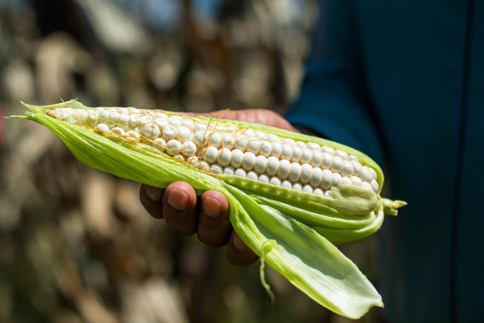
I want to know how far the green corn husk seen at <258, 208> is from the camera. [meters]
Roughly 0.221 m
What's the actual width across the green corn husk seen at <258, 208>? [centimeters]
Roughly 6.7 cm
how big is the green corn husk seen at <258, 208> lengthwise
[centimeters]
Roughly 23.0 cm
